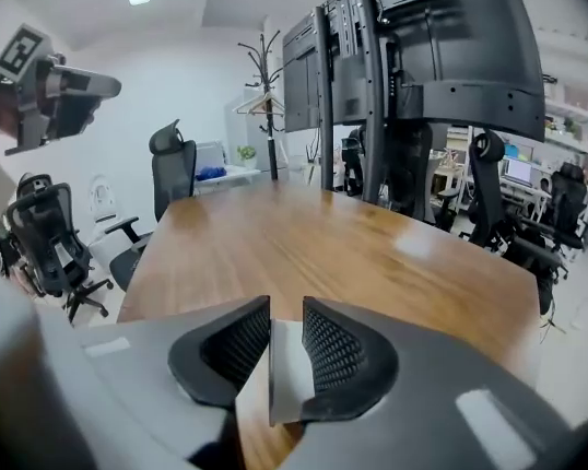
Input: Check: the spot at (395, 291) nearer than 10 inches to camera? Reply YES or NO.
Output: YES
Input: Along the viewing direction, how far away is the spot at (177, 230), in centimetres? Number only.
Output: 37.4
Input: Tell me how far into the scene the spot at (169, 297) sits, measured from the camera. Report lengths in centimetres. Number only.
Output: 18.7
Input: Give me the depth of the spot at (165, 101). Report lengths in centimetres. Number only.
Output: 122.6
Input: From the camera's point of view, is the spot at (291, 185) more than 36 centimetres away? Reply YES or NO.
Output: YES
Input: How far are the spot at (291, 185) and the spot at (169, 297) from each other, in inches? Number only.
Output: 25.4
